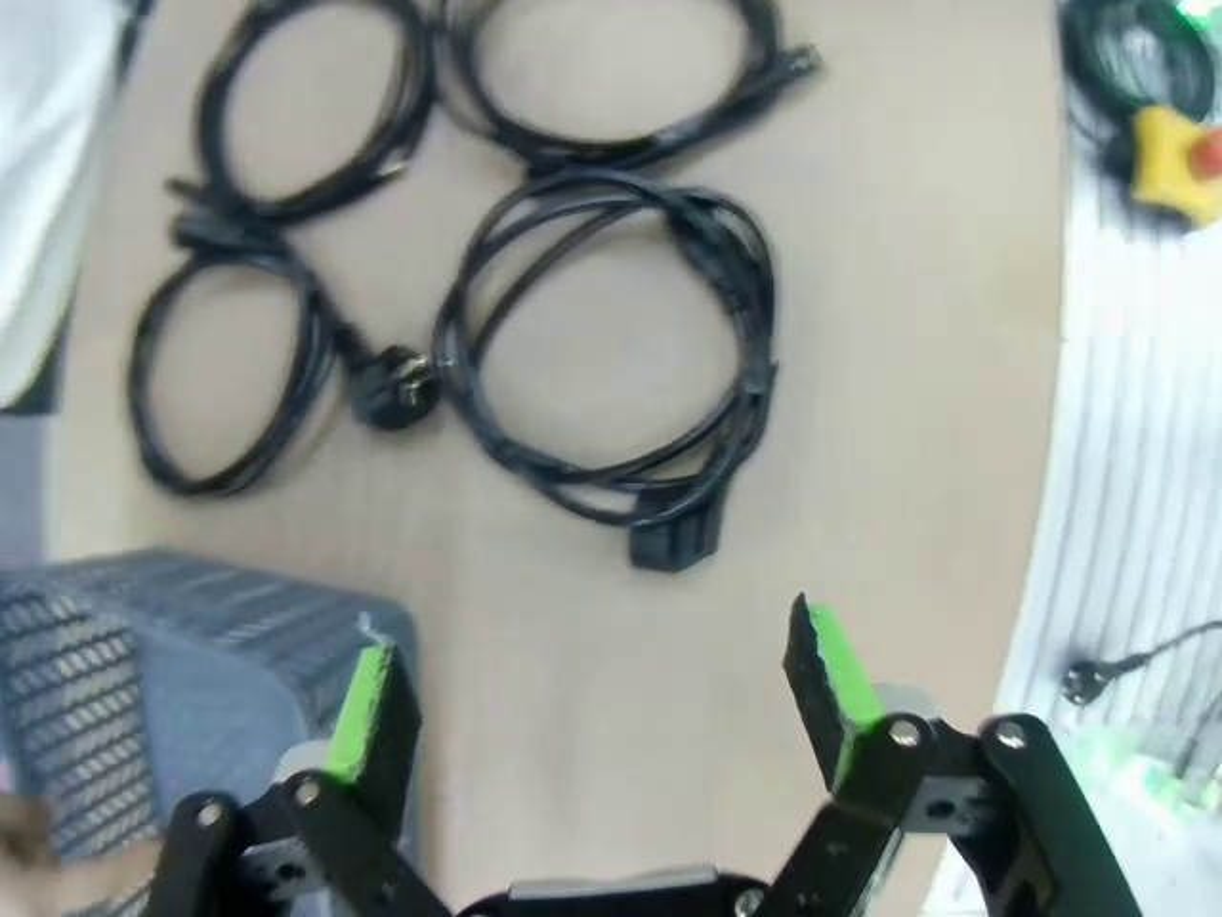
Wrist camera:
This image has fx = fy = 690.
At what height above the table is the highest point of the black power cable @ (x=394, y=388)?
36 millimetres
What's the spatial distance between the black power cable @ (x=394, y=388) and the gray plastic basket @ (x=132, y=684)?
280 millimetres
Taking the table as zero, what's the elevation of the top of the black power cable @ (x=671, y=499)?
35 millimetres
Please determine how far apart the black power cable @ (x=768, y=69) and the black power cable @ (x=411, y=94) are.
181 millimetres
